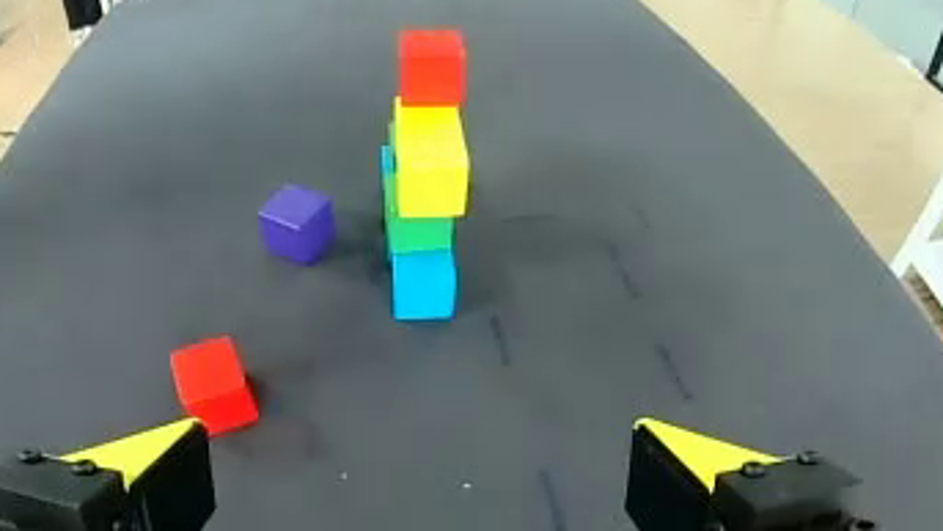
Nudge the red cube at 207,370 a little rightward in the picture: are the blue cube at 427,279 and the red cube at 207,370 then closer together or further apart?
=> closer together
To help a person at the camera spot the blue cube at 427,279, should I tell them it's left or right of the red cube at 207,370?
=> right
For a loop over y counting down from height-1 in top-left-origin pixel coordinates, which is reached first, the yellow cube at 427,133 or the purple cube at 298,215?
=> the purple cube
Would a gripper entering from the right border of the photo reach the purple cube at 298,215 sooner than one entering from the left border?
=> no
